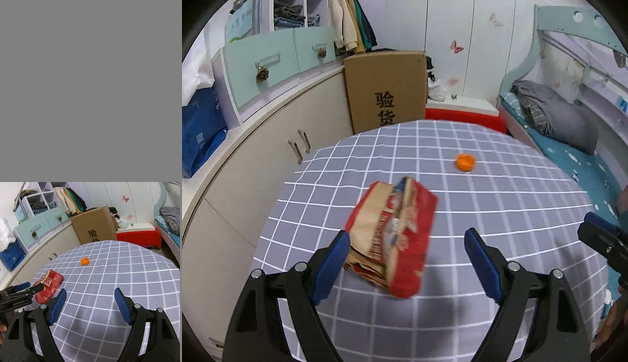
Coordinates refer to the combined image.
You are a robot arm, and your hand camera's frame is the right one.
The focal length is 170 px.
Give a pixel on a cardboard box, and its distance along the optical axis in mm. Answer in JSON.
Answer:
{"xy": [384, 89], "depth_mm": 828}

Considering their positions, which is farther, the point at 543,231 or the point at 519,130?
the point at 519,130

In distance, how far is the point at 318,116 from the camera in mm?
638

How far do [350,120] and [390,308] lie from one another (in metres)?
1.08

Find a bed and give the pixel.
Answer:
(572, 150)

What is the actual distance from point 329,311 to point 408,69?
953 millimetres

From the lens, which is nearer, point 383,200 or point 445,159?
point 383,200

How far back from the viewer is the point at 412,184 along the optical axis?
0.17 metres

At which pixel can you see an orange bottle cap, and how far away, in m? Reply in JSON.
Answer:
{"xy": [465, 161], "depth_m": 0.253}

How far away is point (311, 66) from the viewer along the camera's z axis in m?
0.59

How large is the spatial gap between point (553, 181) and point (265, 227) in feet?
1.61

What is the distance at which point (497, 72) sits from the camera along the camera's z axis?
119.8cm

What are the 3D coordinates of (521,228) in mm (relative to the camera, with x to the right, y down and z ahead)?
(151, 55, 184)

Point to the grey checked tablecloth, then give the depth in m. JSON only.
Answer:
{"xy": [502, 200], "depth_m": 0.215}

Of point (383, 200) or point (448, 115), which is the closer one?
point (383, 200)

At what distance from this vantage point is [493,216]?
0.20 meters

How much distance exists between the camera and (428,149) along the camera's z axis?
289 mm

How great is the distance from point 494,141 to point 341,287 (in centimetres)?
35.8

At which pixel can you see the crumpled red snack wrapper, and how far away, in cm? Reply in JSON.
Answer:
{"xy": [395, 236], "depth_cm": 14.1}

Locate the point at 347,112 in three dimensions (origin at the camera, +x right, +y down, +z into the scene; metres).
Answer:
(-0.359, -0.453, 0.935)

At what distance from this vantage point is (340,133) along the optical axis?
89.3 cm

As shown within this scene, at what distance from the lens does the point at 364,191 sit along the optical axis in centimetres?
22.7
